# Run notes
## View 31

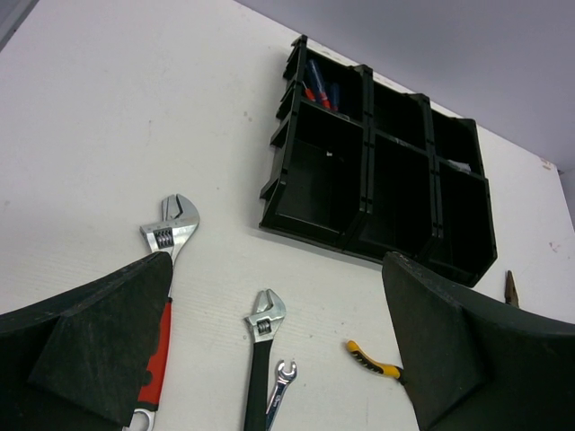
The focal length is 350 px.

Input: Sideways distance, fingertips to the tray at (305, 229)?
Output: Should be 2.6 centimeters right.
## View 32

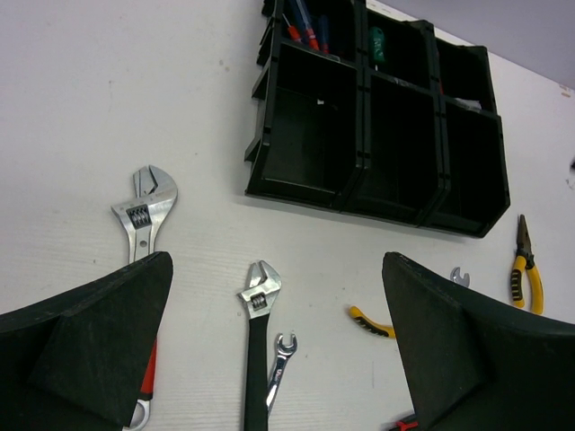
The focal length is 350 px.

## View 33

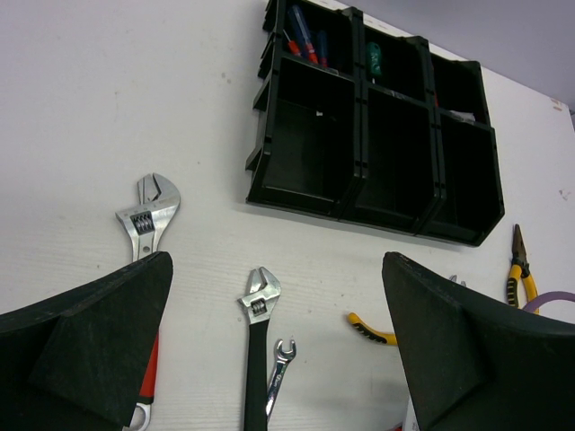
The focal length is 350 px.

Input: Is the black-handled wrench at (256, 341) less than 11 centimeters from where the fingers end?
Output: No.
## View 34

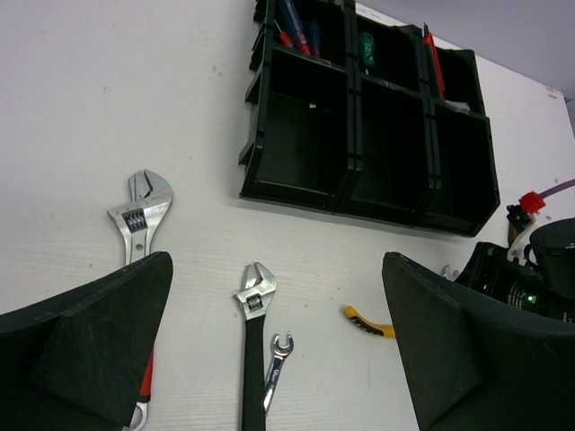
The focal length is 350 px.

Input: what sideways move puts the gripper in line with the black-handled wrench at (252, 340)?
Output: From here, 3.5 centimeters left.
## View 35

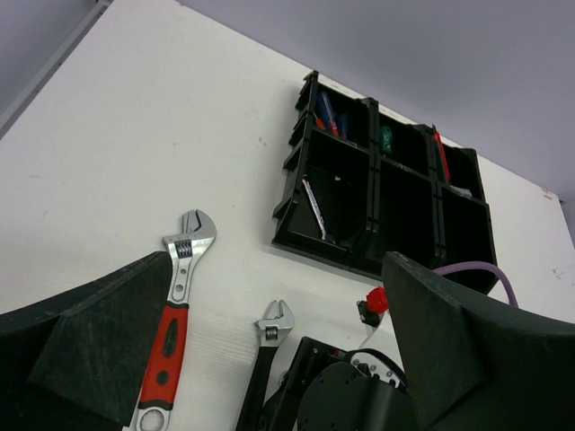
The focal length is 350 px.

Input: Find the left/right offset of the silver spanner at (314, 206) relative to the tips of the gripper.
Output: Just about 4.3 centimeters right.
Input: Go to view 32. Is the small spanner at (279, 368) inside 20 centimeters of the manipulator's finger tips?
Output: No.
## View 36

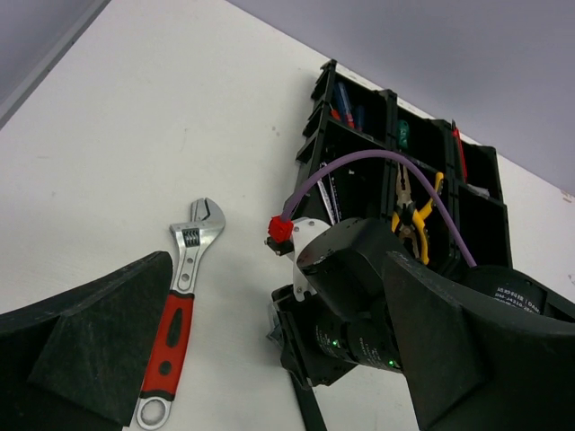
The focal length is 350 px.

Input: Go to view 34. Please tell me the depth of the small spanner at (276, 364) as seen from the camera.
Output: Roughly 38.1 centimeters from the viewpoint.
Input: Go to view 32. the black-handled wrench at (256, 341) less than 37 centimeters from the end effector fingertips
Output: Yes.
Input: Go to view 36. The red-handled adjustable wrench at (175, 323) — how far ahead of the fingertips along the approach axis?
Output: Close to 6.7 centimeters.
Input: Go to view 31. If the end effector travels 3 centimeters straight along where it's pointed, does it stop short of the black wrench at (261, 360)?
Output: Yes.
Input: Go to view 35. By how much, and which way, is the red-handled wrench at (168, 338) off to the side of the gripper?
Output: For the red-handled wrench at (168, 338): 12.3 centimeters left.
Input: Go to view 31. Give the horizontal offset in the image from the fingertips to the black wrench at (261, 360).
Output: Best guess: 2.6 centimeters left.
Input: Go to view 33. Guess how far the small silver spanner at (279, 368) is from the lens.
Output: Somewhere near 38.2 centimeters.
